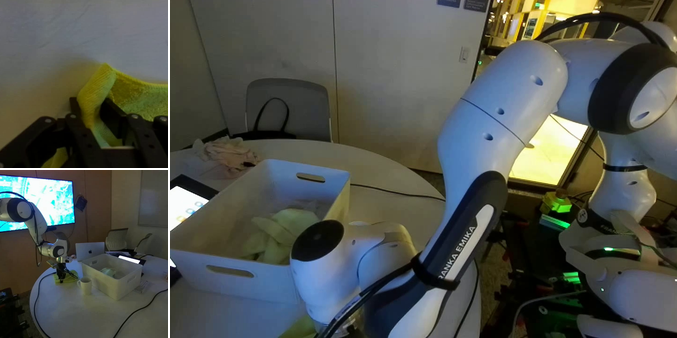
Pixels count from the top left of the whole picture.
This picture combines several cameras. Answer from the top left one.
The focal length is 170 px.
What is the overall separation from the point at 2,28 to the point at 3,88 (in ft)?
0.19

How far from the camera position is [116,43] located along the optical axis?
17.0 cm

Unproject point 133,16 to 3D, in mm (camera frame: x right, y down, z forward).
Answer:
(45, -62, 168)

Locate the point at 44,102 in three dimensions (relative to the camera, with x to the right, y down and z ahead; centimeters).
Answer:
(-4.0, 1.9, 17.1)

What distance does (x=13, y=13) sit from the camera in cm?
15.2

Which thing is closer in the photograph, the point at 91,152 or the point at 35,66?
the point at 91,152

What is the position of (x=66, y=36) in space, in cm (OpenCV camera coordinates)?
(-1.7, -4.5, 16.3)

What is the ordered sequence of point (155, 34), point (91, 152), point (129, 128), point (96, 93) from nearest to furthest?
point (91, 152)
point (129, 128)
point (96, 93)
point (155, 34)

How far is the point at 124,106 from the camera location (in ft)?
0.56

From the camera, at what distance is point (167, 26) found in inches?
6.81

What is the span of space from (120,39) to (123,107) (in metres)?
0.07

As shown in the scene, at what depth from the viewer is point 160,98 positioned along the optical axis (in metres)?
0.17

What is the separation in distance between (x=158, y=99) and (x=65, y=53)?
0.10 metres

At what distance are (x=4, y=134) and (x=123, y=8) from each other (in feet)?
0.56

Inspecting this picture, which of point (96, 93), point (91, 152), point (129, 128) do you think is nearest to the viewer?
point (91, 152)

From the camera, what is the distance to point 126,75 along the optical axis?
166mm

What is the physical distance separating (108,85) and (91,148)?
76 millimetres

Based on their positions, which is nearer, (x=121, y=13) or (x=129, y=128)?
(x=129, y=128)

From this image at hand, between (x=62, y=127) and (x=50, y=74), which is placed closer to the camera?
(x=62, y=127)

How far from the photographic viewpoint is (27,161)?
83 millimetres

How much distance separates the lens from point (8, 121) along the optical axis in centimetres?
16.9

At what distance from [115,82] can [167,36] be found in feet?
0.22

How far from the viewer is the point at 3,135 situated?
0.561 ft
